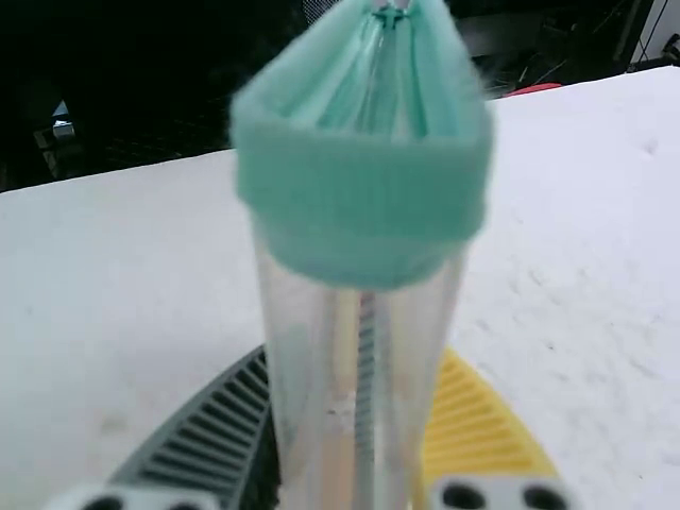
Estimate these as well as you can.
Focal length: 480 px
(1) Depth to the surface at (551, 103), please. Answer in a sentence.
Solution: Seen from the camera, the surface at (551, 103) lies at a depth of 57.9 cm.
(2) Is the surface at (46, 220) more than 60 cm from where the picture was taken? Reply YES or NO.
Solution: NO
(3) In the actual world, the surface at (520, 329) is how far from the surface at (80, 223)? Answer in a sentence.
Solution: The surface at (80, 223) lies at a distance from the surface at (520, 329) of about 34.5 cm.
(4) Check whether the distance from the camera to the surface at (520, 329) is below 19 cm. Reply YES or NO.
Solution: NO
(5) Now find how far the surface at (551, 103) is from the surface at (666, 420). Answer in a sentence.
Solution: The surface at (666, 420) and the surface at (551, 103) are 42.5 cm apart.
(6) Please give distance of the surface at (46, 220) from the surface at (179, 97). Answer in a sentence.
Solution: The distance from the surface at (46, 220) to the surface at (179, 97) is 40.1 cm.
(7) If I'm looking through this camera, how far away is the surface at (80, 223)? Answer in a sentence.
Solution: From the viewpoint of this photo, the surface at (80, 223) is 39.1 cm away.
